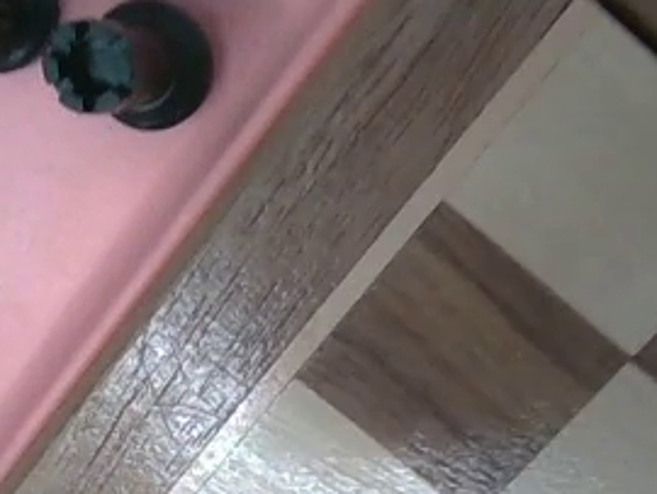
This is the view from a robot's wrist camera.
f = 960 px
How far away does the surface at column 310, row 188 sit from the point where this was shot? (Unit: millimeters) Maybe 119 millimeters.
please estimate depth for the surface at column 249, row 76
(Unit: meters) That's 0.138 meters.
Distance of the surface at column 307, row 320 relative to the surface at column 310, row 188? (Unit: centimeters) Roughly 1.7 centimeters.
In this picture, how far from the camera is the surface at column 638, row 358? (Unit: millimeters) I'd say 117 millimeters.
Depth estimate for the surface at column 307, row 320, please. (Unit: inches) It's about 4.8 inches away.
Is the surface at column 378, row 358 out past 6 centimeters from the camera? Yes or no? yes
